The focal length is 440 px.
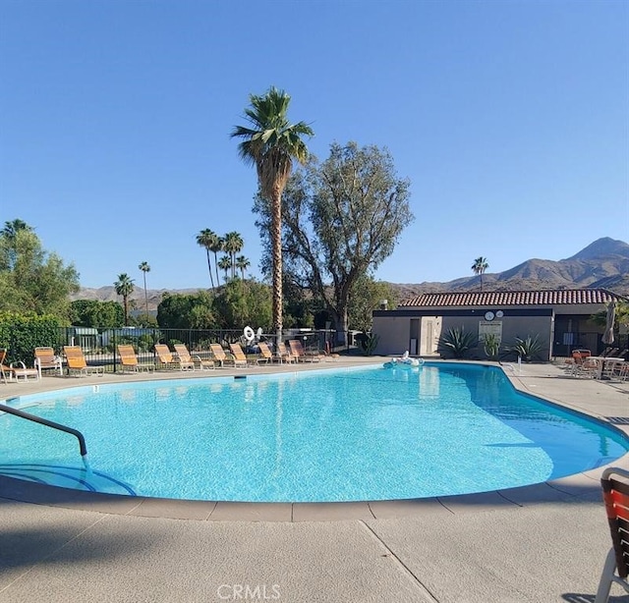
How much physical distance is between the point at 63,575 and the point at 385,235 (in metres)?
26.3

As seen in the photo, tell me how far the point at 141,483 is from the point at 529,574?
182 inches

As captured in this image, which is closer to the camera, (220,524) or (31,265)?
(220,524)

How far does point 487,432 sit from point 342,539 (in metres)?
6.18

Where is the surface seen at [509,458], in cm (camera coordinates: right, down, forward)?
(300, 241, 684)

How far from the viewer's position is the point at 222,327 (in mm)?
29844

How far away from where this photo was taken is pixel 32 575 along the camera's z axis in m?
2.59

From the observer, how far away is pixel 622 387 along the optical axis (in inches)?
480

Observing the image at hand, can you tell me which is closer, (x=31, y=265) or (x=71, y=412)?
(x=71, y=412)

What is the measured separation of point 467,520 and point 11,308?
2142 centimetres

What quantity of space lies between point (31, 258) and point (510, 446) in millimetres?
22687

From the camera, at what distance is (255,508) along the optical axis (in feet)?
12.0

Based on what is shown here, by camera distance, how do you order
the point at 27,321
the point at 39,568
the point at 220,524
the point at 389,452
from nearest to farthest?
the point at 39,568 < the point at 220,524 < the point at 389,452 < the point at 27,321

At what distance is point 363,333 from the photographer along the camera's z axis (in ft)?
88.7

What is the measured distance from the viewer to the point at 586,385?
41.2 ft

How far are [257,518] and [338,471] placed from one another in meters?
2.92

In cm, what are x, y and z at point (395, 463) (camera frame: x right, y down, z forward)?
(119, 238, 654)

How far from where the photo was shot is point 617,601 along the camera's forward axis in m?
2.43

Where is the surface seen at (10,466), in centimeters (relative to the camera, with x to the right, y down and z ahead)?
(-393, 214, 575)

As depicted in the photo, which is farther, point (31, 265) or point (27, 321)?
point (31, 265)

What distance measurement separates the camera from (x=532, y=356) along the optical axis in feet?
71.8

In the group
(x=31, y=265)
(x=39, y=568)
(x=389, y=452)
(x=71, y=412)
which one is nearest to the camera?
(x=39, y=568)

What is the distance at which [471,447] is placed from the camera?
7.31 m
